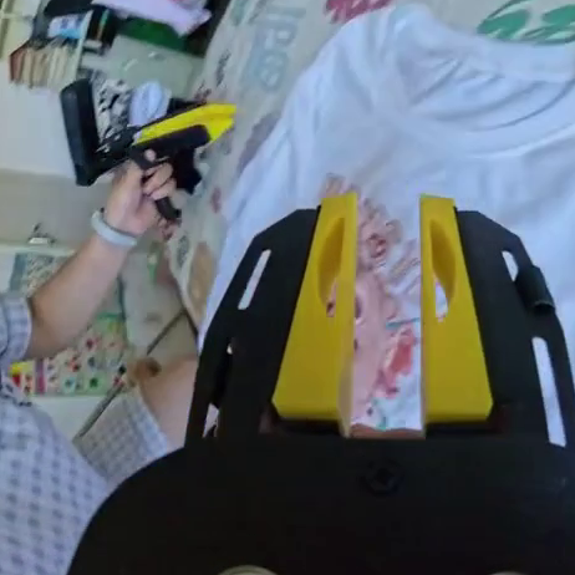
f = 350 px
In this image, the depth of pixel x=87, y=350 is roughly 67.8 inches.
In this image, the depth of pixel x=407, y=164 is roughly 11.0 inches.
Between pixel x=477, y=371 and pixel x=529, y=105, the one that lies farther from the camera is pixel x=529, y=105.
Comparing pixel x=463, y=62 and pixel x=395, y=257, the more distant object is pixel x=395, y=257.
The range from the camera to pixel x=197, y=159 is 27.9 inches.
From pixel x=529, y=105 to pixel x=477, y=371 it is 8.7 inches.
